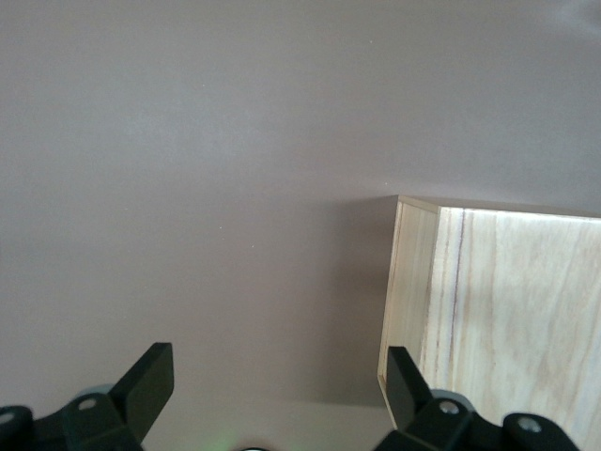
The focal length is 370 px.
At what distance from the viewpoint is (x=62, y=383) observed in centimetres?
69.5

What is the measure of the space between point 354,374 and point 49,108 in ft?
2.365

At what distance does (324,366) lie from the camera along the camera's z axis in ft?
2.249

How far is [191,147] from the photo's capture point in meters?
0.626

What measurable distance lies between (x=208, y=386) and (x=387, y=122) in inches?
23.06

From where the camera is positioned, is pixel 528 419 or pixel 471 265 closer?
pixel 528 419

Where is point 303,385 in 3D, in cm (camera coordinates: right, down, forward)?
(0.1, 29.7, 69.1)

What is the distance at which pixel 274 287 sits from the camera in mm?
663

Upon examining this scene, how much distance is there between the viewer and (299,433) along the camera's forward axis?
0.707 metres

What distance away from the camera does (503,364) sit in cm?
45.7

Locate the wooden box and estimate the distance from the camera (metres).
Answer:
[488,301], 0.443 metres

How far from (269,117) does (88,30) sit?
331 mm

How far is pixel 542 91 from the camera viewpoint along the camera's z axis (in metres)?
0.607

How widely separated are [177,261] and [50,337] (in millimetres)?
290

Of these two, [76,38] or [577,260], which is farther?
[76,38]

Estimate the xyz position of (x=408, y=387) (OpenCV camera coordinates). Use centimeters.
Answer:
(3.7, 5.5, 12.6)

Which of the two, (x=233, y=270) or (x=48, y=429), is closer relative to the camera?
(x=48, y=429)

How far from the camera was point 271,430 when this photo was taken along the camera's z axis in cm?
70.7
